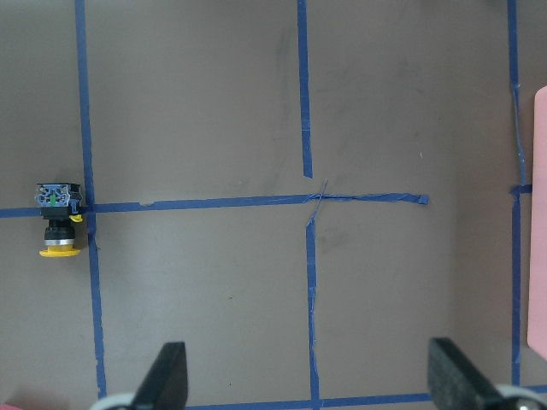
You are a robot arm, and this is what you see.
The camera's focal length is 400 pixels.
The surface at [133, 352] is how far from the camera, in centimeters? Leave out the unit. 44.7
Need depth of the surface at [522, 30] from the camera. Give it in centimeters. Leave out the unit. 43.5
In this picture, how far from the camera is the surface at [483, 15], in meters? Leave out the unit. 0.433
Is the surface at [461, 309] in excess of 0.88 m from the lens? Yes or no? no
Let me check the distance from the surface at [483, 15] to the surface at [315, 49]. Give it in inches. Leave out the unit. 7.4
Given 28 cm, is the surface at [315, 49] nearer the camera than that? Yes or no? no
